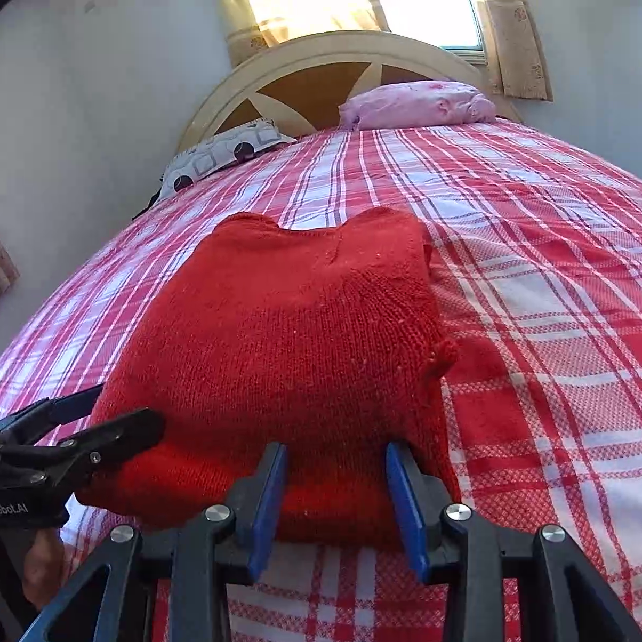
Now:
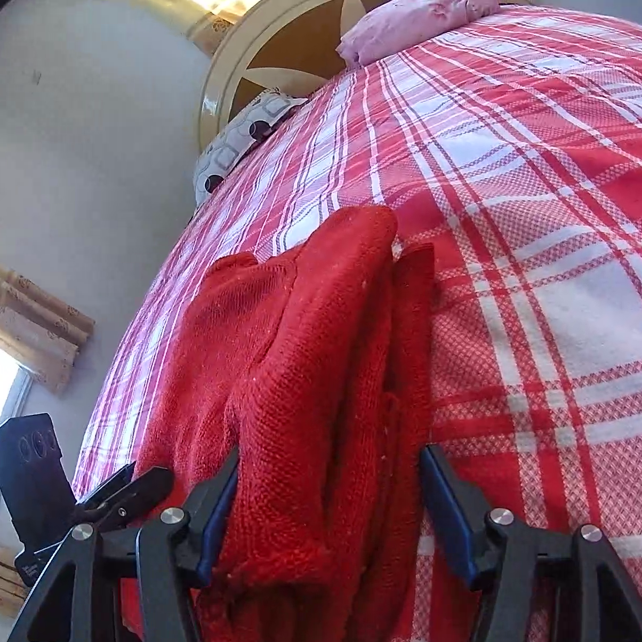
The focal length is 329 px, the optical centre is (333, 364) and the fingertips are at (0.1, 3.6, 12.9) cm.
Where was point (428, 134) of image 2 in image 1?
[422, 194]
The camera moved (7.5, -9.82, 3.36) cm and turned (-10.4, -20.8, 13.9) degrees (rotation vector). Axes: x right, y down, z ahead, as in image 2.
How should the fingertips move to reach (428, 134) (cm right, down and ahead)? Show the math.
In image 1: (422, 194)
Lens distortion: too large to triangulate
Depth ≈ 22.1 cm
Right of the camera ≈ 8.1 cm
Down from the camera ≈ -19.8 cm
From the fingertips = (right, down, depth) - fingertips = (8.1, -19.8, 22.1) - (0.1, 3.6, 12.9) = (8.0, -23.4, 9.2) cm
Would the fingertips close on that exact spot? no
